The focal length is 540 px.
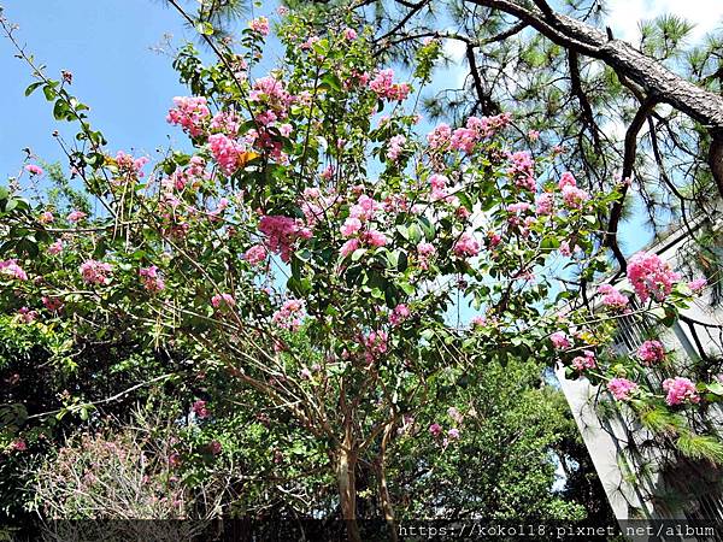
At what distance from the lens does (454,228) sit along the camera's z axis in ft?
7.51

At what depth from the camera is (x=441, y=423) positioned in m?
4.32

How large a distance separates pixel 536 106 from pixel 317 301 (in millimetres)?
2410

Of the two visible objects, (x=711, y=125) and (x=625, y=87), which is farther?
(x=625, y=87)

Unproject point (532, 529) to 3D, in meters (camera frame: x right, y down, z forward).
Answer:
(2.13, 3.23, 6.75)

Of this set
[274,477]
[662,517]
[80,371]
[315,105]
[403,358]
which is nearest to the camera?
[315,105]

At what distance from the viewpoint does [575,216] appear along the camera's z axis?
6.98ft

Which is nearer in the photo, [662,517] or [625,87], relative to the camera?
[625,87]

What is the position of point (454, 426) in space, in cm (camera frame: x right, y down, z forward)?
(71, 119, 412)

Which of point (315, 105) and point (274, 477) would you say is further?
point (274, 477)

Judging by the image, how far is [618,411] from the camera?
3527 mm

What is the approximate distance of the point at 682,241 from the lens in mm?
3809

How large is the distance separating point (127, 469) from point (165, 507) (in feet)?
1.31

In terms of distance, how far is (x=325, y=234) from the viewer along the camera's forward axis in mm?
1908

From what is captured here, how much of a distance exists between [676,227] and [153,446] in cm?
423

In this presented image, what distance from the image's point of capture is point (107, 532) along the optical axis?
3859mm

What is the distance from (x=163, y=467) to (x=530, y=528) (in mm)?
4839

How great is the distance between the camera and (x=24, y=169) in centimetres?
236

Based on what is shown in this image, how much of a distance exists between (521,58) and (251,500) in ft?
12.6

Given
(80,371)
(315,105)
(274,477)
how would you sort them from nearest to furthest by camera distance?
(315,105), (274,477), (80,371)

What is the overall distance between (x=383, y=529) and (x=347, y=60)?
18.3ft

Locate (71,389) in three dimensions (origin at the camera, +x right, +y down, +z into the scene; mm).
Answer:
(-3061, 1254, 5695)

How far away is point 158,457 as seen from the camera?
13.3ft
